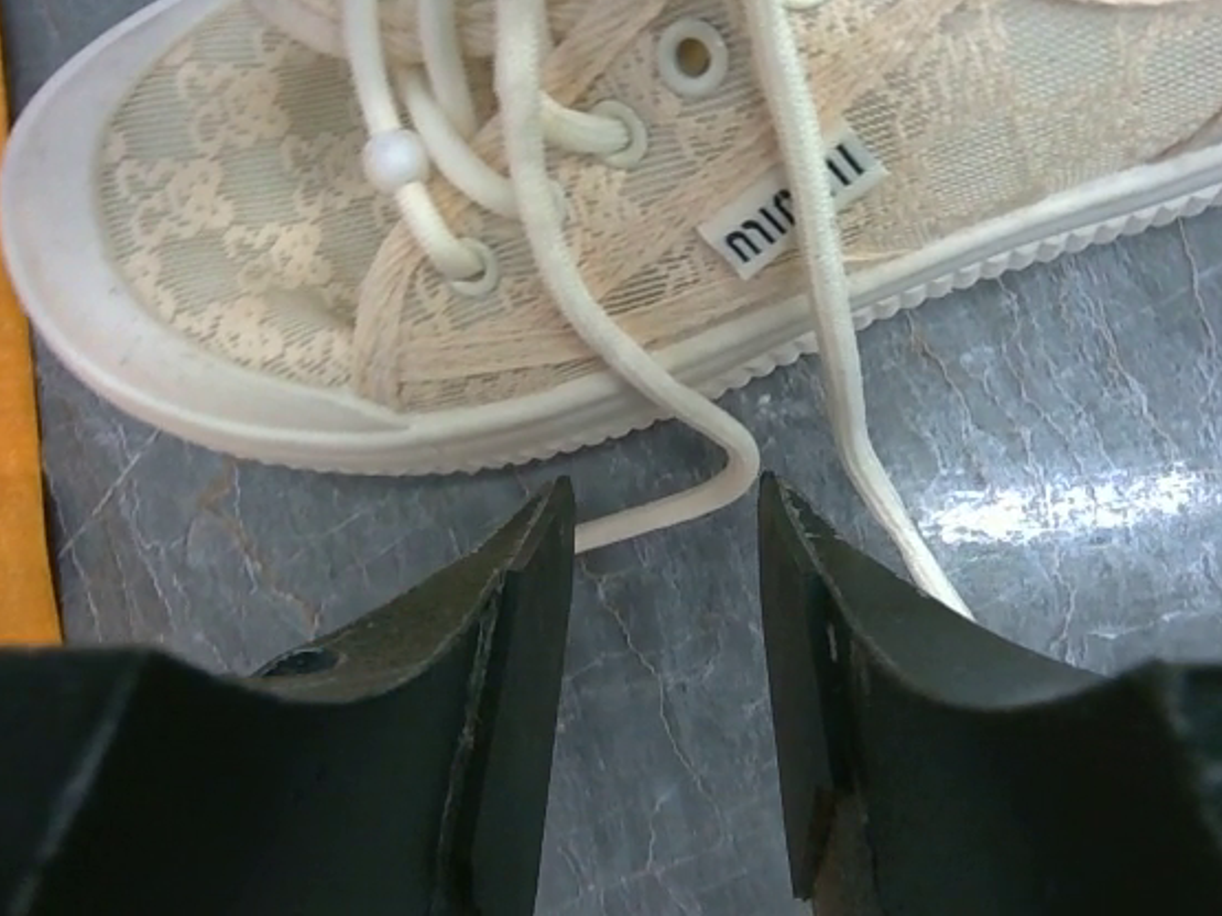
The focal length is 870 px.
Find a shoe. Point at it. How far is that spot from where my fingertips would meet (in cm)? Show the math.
Where the fingertips would meet: pixel (666, 499), depth ≈ 14.9 cm
Shoe: pixel (450, 188), depth ≈ 12.5 cm
Forward = object depth − fingertip depth = 12.5 − 14.9 = -2.4 cm
Right of the fingertips ≈ -3.1 cm
Down from the fingertips ≈ -4.8 cm
Straight-line distance = √(forward² + right² + down²) = √((-2.4)² + (-3.1)² + (-4.8)²) = 6.2 cm
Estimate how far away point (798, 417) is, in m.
0.174
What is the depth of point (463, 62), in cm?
12.2
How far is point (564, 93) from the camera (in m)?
0.114
